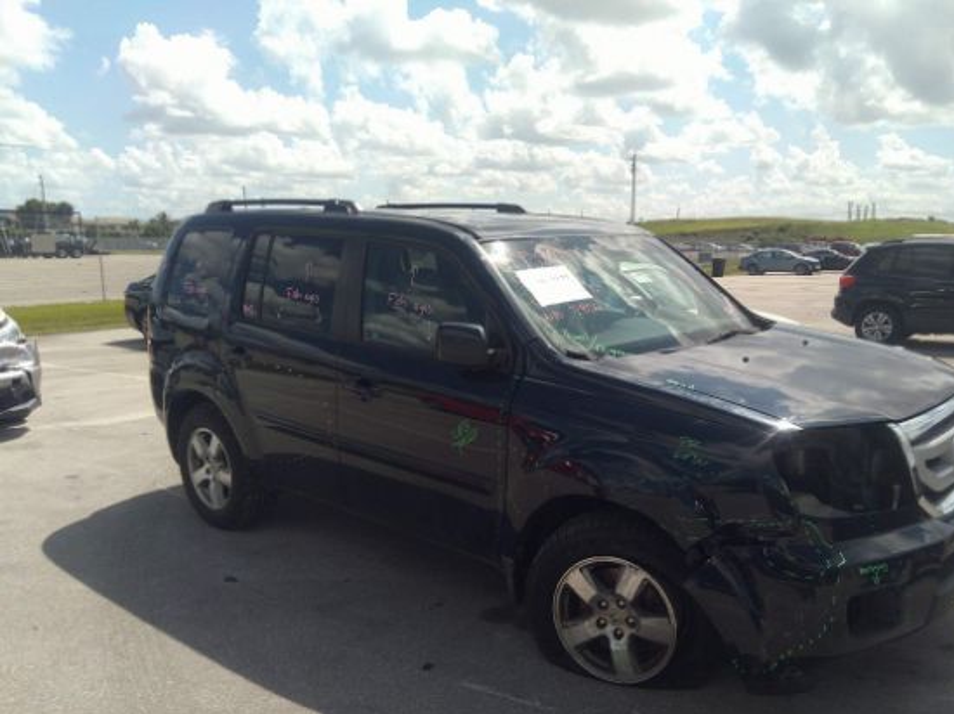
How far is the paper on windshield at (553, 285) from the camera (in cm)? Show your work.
Opposite edges: (515, 271), (592, 297)
Physical size ≈ 35.7 cm
Size in the image = √((592 − 515)² + (297 − 271)²) = 81 px
Focal length ≈ 890 px
Depth = focal length × physical size / size in the image = 890 × 35.7 / 81 = 392.3 cm
